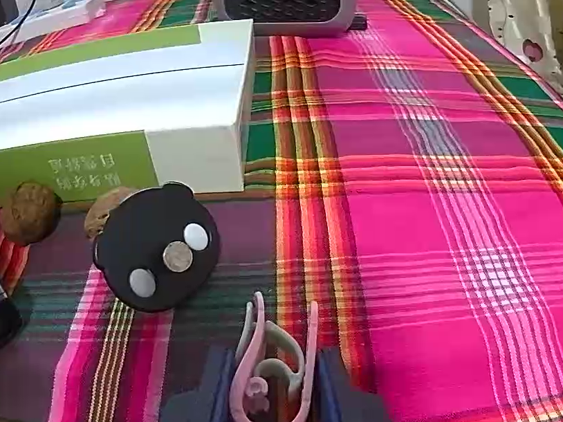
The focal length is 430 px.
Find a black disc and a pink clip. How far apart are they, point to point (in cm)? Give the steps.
Black disc: pixel (159, 256), depth ≈ 14.2 cm
Pink clip: pixel (273, 384), depth ≈ 11.4 cm
Offset in the image plane ≈ 5.2 cm
Depth offset = 14.2 − 11.4 = 2.8 cm
Distance = √(offset in the image plane² + depth offset²) = √(5.2² + 2.8²) = 5.9 cm
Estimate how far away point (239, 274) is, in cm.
15.7
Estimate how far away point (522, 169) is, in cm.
19.1
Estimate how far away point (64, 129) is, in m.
0.24
